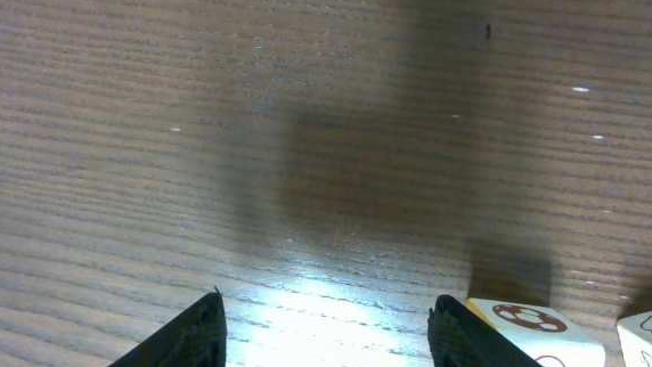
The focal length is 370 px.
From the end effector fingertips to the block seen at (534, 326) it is 67 mm.
